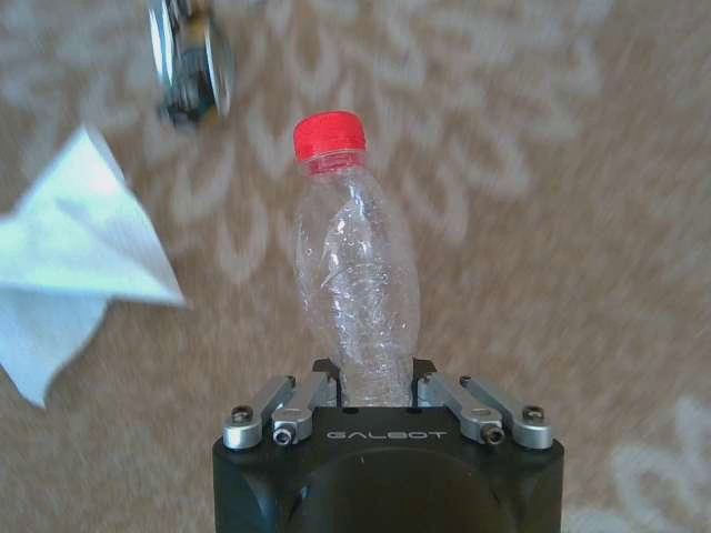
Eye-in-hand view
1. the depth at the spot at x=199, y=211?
about 277 millimetres
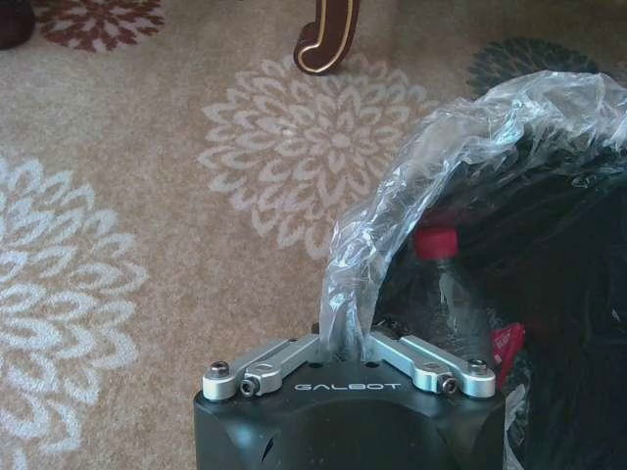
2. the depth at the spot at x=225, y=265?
about 521 millimetres
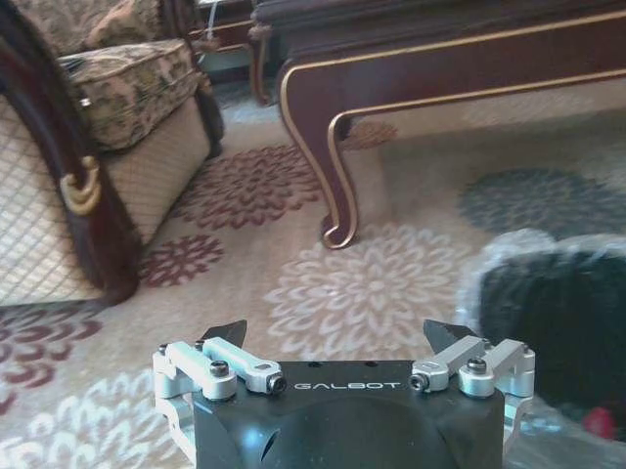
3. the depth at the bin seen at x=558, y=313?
about 426 millimetres
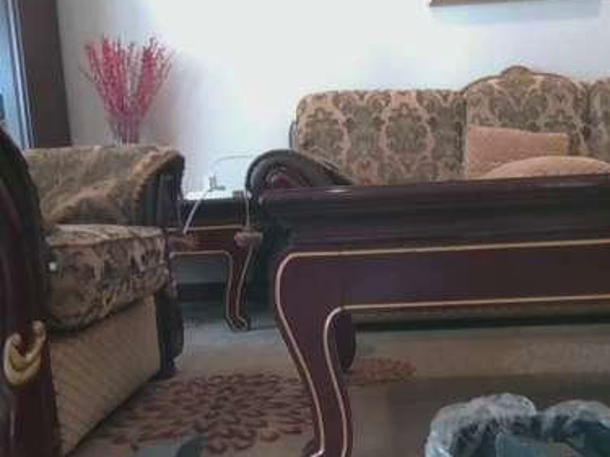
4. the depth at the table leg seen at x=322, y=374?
about 1076 millimetres
